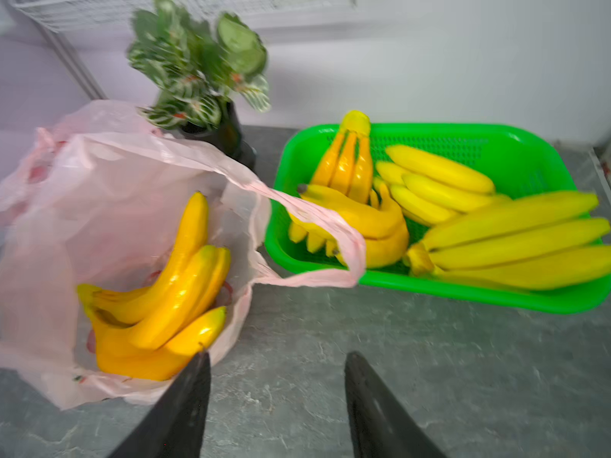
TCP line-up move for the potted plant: left 9.3 cm, up 10.5 cm
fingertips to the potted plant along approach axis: 28.1 cm
